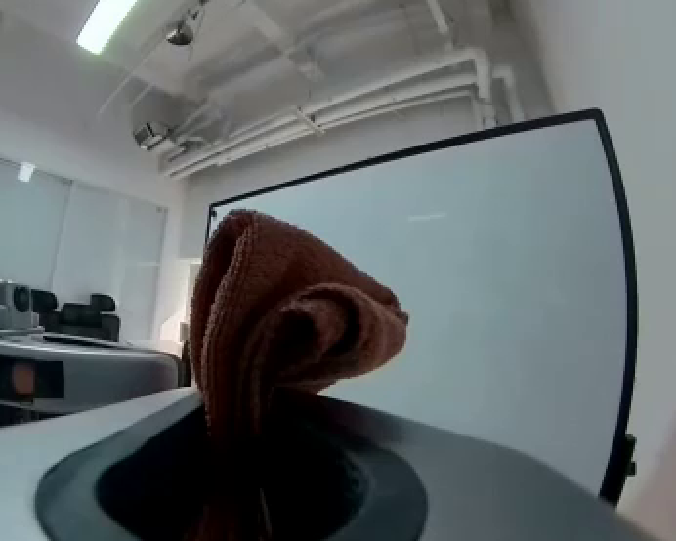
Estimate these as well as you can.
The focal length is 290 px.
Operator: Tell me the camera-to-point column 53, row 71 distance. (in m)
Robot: 1.64 m, roughly.
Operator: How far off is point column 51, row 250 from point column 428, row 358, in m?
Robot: Approximately 3.21 m.
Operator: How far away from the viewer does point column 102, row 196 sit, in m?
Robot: Its depth is about 2.39 m.
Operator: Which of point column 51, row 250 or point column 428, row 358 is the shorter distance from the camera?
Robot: Going with point column 428, row 358.
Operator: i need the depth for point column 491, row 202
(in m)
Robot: I'd say 0.59 m.
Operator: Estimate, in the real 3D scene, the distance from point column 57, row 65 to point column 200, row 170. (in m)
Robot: 2.13 m
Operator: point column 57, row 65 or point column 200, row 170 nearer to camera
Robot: Point column 57, row 65 is closer to the camera.
